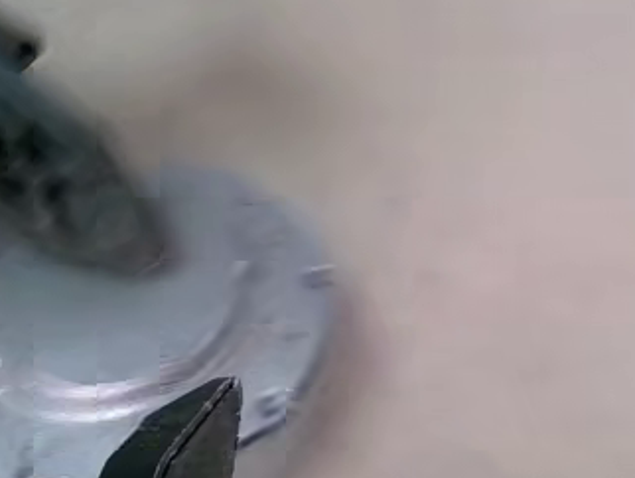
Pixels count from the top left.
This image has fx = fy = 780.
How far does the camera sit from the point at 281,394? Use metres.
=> It's 0.160m away.
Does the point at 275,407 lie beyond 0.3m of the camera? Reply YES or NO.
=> NO
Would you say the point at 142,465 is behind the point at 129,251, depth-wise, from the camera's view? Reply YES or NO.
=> NO
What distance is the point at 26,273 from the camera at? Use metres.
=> The depth is 0.173m.
